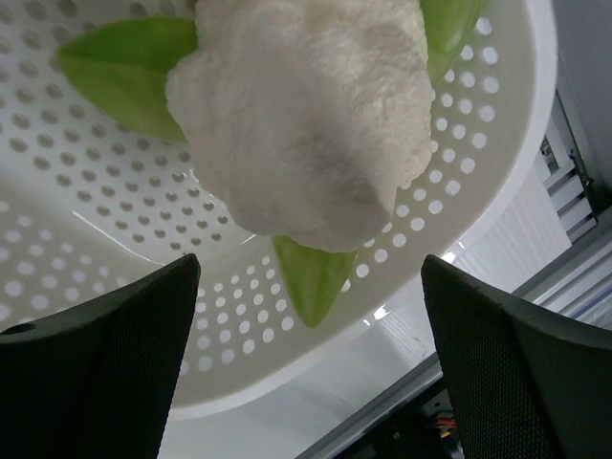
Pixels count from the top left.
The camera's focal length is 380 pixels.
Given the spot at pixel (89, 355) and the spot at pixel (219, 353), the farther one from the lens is the spot at pixel (219, 353).
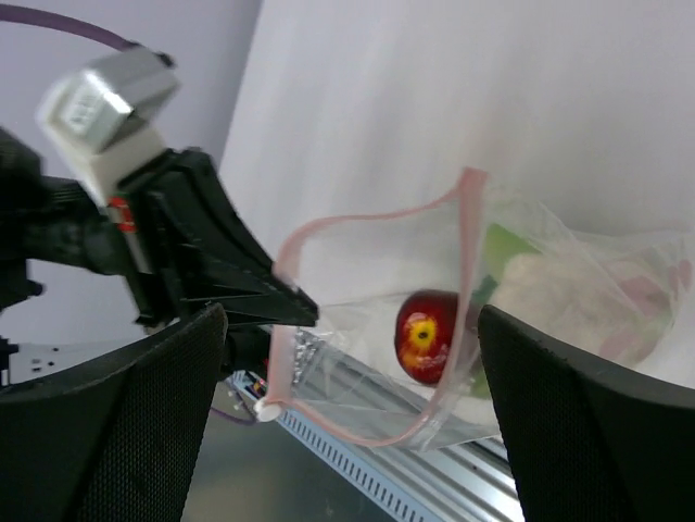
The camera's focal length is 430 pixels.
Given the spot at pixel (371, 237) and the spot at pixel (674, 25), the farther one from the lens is the spot at pixel (371, 237).
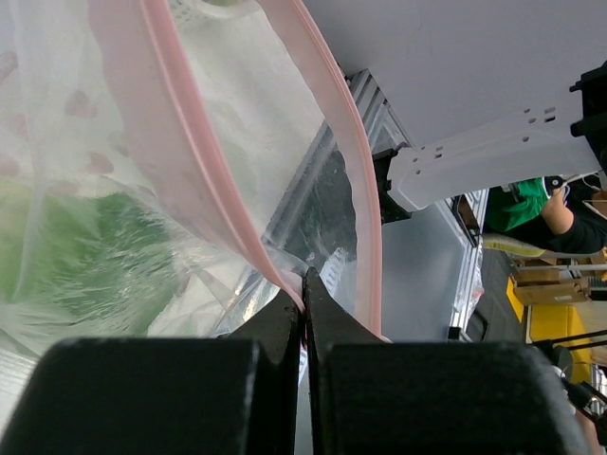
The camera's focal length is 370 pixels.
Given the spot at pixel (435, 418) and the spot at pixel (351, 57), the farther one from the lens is the spot at pixel (351, 57).
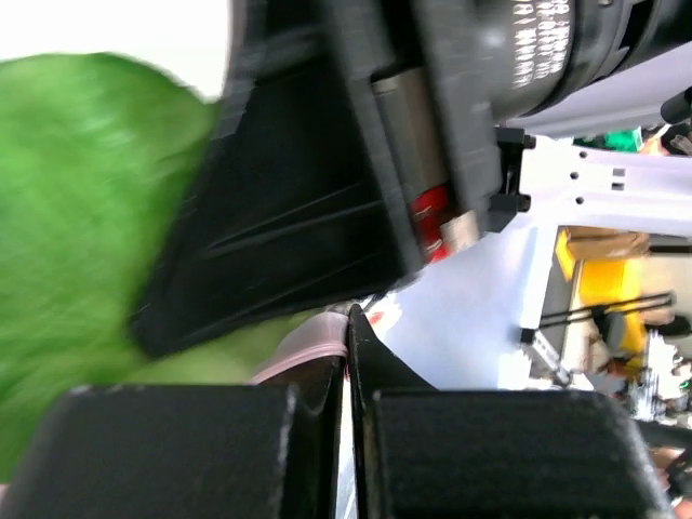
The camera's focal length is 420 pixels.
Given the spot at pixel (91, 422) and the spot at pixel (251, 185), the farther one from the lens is the spot at pixel (251, 185).
